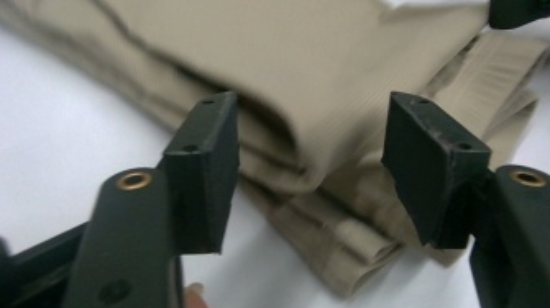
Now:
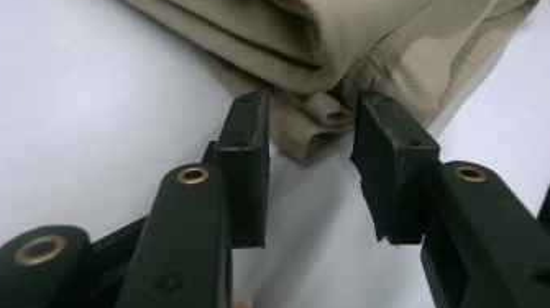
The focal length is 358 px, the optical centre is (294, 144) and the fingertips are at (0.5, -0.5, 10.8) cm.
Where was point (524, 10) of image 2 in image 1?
[524, 114]
